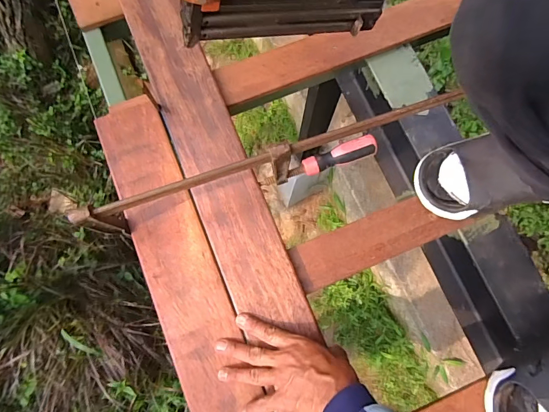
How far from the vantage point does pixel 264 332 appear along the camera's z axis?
0.432 m

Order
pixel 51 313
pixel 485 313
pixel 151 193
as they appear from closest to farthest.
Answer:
1. pixel 151 193
2. pixel 485 313
3. pixel 51 313

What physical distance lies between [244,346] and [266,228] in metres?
0.147

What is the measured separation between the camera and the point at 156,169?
492mm

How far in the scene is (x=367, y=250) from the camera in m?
0.491

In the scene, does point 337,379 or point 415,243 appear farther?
point 415,243

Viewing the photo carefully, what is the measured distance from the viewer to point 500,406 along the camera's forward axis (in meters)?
0.430

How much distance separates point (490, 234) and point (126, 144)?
52.2 cm

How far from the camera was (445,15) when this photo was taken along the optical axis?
1.881 ft

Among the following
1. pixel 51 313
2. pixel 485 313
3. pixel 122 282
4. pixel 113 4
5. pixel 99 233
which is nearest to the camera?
pixel 113 4

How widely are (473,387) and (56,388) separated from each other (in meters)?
2.302

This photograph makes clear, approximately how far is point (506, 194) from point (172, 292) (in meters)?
0.443

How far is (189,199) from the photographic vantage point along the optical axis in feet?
1.583

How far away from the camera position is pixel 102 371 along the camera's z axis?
6.625 ft

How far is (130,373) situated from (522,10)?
2416 millimetres

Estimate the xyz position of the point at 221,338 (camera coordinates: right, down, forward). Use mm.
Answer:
(-64, 161, 443)

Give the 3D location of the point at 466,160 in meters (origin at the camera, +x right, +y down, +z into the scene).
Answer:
(0.255, -0.060, 0.484)

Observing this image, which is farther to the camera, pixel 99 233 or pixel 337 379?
pixel 99 233

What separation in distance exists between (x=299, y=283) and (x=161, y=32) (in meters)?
0.411

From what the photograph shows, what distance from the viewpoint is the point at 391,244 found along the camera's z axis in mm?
494

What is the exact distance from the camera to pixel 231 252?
0.469 m

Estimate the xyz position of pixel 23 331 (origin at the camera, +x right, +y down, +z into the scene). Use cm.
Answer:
(-140.9, 70.4, 205.3)

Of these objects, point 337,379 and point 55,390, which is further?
point 55,390
